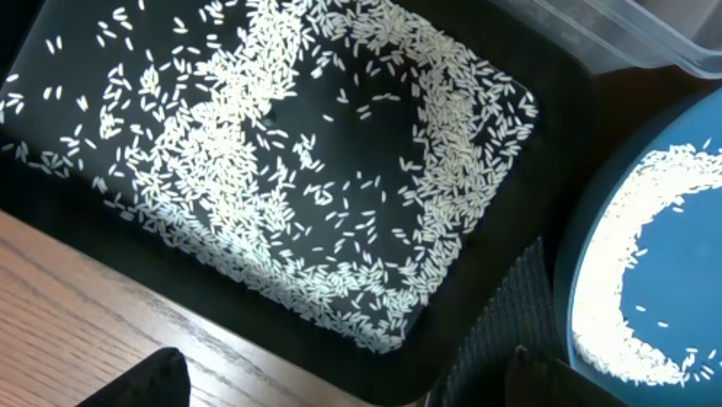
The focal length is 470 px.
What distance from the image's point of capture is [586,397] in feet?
0.234

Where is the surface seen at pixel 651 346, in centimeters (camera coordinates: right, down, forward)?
(16.5, 8.1, 26.9)

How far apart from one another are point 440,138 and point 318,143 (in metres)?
0.065

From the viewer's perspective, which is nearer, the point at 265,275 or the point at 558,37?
the point at 558,37

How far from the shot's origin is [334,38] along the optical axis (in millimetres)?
242

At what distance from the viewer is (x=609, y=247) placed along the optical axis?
249mm

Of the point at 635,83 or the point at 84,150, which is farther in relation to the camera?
the point at 635,83

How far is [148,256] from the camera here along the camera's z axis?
240 millimetres

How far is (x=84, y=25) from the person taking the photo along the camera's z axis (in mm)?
233

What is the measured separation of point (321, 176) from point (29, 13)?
0.544ft

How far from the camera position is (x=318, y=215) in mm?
252

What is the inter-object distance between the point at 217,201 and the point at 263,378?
103 mm

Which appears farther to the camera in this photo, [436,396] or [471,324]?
[436,396]

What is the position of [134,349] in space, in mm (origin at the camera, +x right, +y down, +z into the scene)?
(-125, 80, 256)

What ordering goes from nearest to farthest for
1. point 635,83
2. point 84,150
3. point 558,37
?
point 558,37, point 84,150, point 635,83

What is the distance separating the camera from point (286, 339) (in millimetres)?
243

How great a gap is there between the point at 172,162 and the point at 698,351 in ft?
1.026

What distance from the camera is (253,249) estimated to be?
0.251 meters

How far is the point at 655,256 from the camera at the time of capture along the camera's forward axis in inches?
10.18

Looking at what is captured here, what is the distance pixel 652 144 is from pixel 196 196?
0.713ft

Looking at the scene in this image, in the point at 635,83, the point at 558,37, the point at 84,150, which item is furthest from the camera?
the point at 635,83

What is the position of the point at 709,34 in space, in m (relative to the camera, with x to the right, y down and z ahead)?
(0.135, -0.066, 0.184)

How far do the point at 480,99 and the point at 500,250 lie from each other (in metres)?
0.081
